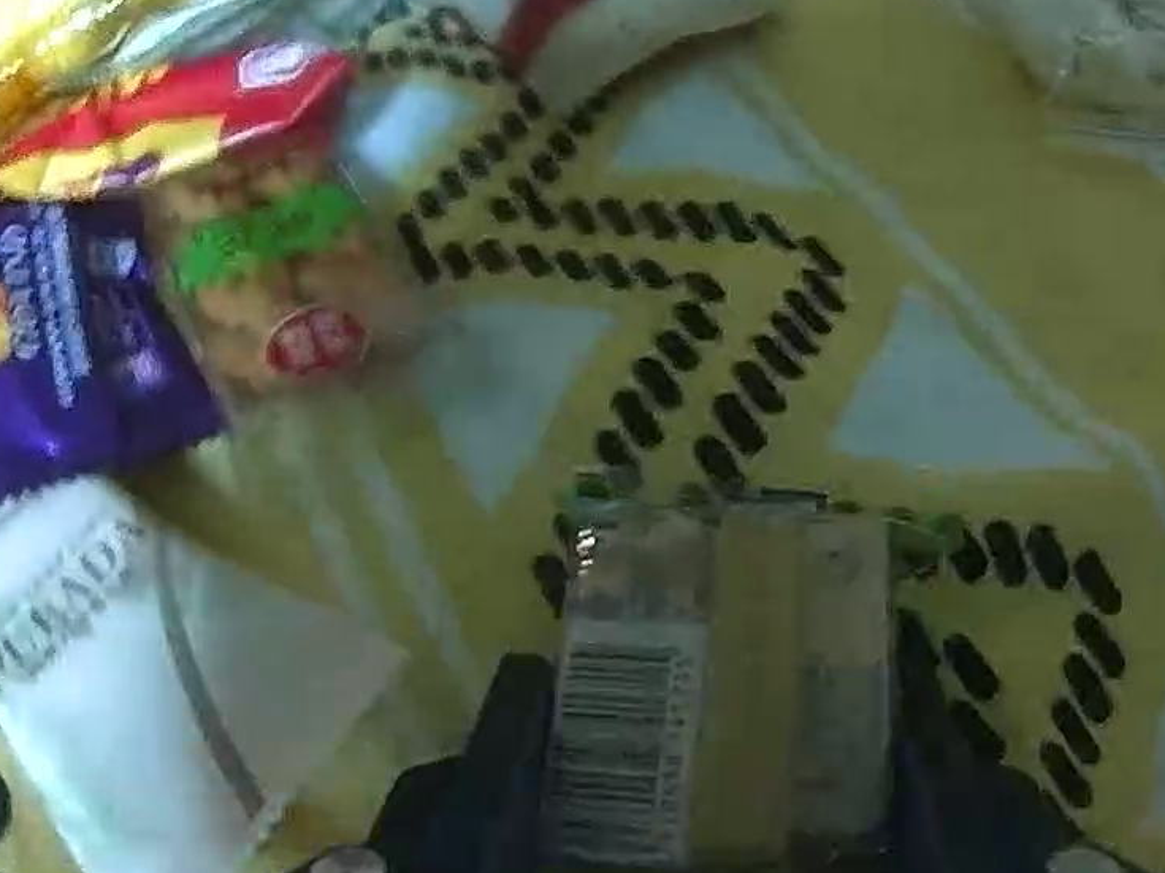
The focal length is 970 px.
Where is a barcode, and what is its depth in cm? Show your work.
Location: (623, 748)
Opposite edges: (554, 736), (693, 747)
Apparent span = √((693 − 554)² + (747 − 736)²) = 139 px
Actual span ≈ 1.5 cm
Depth = focal length × actual span ÷ apparent span = 970 × 1.5 ÷ 139 = 10.5 cm
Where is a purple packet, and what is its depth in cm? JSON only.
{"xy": [32, 352], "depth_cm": 12.4}
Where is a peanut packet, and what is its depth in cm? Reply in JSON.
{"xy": [273, 257], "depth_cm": 14.8}
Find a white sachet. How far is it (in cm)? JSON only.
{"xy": [113, 651], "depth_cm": 10.7}
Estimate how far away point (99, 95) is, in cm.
13.9
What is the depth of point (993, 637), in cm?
12.1
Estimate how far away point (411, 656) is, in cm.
11.9
